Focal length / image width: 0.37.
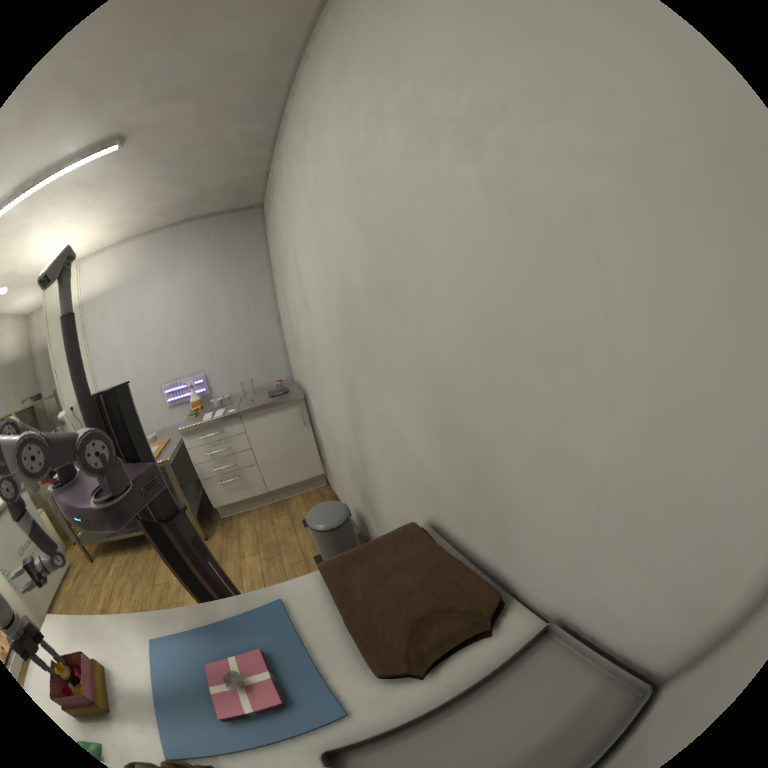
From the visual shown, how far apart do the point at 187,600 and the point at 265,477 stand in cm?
115.2

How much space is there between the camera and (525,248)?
10.78 inches

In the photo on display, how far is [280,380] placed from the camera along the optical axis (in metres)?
2.381

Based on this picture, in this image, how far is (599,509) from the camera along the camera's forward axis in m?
0.254

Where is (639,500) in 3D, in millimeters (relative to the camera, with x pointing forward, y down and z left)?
(203, 127, -278)

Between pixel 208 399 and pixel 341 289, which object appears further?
pixel 208 399

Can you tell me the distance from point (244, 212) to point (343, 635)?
2.923 m

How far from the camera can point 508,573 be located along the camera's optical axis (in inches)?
17.21

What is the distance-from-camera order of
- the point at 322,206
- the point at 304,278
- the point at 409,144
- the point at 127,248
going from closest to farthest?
the point at 409,144, the point at 322,206, the point at 304,278, the point at 127,248

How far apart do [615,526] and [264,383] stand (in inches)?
103.02

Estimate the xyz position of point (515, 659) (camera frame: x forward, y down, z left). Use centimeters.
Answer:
(28.0, 46.4, -22.1)

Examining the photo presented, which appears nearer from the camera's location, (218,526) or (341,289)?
(341,289)

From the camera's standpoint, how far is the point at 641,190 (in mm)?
131

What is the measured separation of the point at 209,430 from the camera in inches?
70.73

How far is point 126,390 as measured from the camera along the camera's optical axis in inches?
22.64

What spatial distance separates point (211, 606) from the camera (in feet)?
1.465

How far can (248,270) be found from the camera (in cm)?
221.2

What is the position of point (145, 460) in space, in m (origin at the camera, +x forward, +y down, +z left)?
(0.606, 0.224, 0.697)

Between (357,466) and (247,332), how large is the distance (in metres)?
1.739

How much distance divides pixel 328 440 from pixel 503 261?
5.246ft

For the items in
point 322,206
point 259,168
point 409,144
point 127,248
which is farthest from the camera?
point 127,248

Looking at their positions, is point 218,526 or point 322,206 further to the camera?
point 218,526

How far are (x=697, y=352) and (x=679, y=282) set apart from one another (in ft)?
0.199
